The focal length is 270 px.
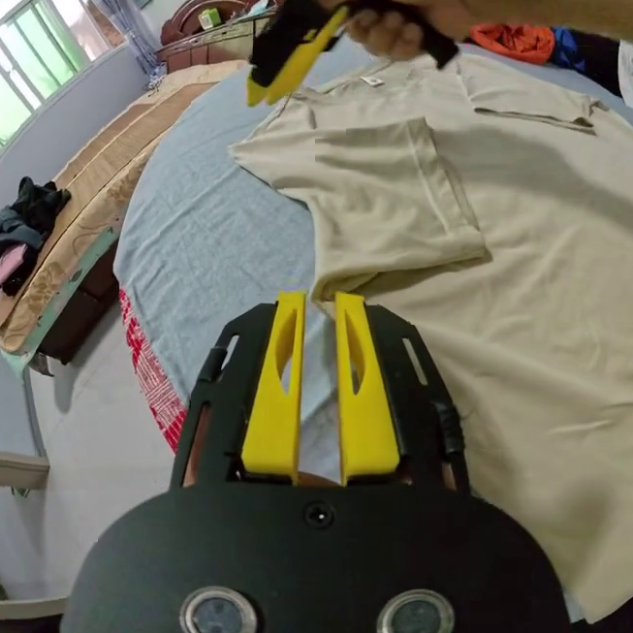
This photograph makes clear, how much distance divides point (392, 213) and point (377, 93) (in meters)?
0.28

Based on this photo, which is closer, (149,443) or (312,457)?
(312,457)

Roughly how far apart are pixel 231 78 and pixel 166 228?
1.852ft

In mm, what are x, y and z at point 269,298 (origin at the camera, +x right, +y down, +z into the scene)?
(-41, -16, 237)

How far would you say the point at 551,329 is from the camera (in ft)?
0.55

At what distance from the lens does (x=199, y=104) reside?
0.50m

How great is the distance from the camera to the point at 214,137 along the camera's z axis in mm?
396

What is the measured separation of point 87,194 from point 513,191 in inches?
78.35

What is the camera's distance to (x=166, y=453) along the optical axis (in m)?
1.15

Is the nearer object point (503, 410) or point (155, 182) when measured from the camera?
point (503, 410)

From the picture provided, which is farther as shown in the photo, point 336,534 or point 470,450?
point 470,450

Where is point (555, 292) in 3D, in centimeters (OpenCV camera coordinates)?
(20.1, -1.8, 17.6)

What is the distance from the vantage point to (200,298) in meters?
0.26

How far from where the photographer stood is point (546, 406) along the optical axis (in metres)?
0.15

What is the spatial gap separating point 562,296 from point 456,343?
11.2cm

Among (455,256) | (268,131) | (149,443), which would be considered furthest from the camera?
(149,443)

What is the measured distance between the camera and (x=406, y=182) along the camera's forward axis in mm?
251

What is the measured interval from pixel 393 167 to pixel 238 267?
19.2 centimetres

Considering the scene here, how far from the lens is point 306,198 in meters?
0.26

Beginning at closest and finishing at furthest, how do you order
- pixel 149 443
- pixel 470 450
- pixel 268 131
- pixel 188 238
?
pixel 470 450 → pixel 188 238 → pixel 268 131 → pixel 149 443

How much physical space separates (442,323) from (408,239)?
75mm

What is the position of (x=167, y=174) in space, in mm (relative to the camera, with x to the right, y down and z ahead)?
(-256, -240, 386)

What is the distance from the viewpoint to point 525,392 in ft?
0.51
